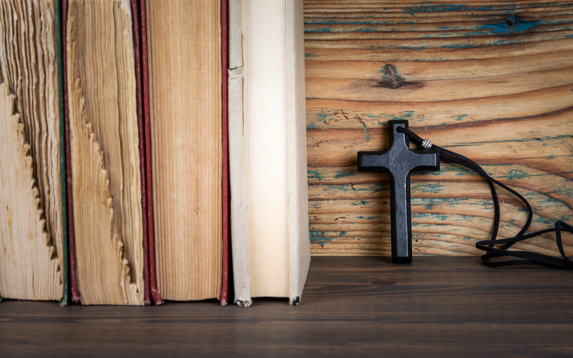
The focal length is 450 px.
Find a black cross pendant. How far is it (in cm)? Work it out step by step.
Position in the image: (399, 182)
Opposite edges: (397, 120), (401, 261)
Apparent size = √((401 - 397)² + (261 - 120)²) = 141 px
Actual size ≈ 7.4 cm
Distance from the camera = focal length · actual size / apparent size = 450 · 7.4 / 141 = 23.6 cm
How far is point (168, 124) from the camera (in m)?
0.182
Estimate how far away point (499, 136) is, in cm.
24.7
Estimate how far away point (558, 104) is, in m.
0.245
